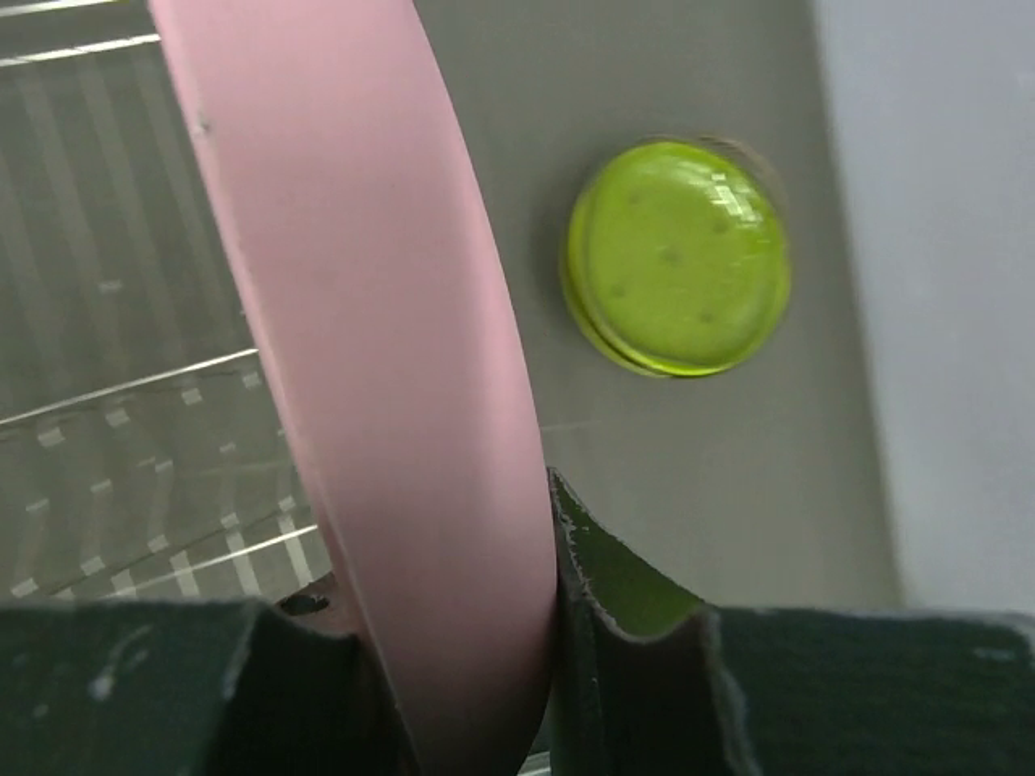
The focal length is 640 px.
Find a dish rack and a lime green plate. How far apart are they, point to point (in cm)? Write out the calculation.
Dish rack: pixel (149, 480), depth ≈ 37.4 cm
Lime green plate: pixel (676, 267), depth ≈ 41.6 cm
Gap in the image plane ≈ 35.1 cm
Depth gap = 41.6 - 37.4 = 4.2 cm
Straight-line distance = sqrt(gap in the image plane^2 + depth gap^2) = sqrt(35.1^2 + 4.2^2) = 35.4 cm
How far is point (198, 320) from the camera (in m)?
0.385
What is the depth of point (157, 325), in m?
0.380
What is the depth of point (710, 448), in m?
0.452
